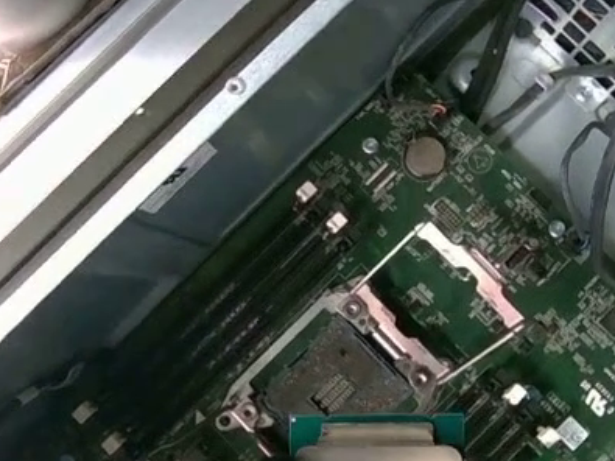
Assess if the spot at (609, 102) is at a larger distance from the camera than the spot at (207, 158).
Yes.
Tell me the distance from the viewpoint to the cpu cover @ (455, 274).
Approximately 300 mm.
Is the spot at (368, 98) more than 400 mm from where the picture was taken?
No.
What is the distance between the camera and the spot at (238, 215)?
Approximately 303 mm.
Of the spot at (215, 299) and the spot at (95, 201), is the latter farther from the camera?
No.
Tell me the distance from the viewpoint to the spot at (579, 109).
Approximately 317 mm.
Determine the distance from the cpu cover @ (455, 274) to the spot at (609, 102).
Approximately 122 mm.
